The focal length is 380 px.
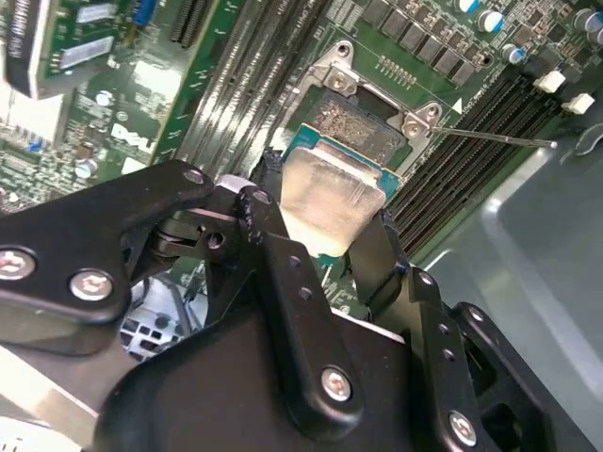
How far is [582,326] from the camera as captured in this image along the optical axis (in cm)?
14.6

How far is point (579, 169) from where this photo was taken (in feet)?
0.592

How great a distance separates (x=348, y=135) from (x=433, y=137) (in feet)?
0.151

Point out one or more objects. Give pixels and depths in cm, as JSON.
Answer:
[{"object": "thin lever rod", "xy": [499, 137], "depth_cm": 19.3}, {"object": "cpu", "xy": [330, 200], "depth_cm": 14.3}, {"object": "dark socket", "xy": [363, 127], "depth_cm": 19.6}]

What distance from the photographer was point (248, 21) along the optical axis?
169 mm

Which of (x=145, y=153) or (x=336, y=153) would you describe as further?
(x=145, y=153)

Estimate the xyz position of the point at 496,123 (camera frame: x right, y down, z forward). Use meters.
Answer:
(0.102, -0.052, 0.193)

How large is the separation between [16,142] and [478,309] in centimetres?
24.5

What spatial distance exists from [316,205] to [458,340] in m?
0.070

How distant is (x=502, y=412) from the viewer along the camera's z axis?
0.091 m

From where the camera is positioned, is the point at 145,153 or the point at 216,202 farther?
the point at 145,153

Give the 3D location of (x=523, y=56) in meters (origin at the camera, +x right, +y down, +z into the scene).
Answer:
(0.104, -0.078, 0.171)

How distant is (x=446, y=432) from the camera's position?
64 mm

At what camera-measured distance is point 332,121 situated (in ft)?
0.638

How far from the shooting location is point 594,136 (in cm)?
17.6

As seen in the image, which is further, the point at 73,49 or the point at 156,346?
the point at 156,346

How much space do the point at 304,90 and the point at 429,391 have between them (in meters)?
0.153

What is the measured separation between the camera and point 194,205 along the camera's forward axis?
0.104m
